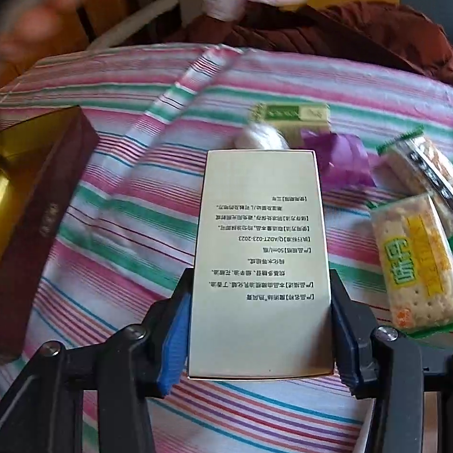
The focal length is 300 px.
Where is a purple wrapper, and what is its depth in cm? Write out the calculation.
Pixel: (342, 155)
Edges: (336, 133), (340, 188)
Span in pixels = √((340 - 336)² + (188 - 133)²) = 55 px
True span ≈ 4.3 cm
Depth = focal length × true span / span in pixels = 300 × 4.3 / 55 = 23.5 cm
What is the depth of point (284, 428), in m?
0.135
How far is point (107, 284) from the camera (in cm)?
20.2
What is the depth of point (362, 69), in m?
0.347
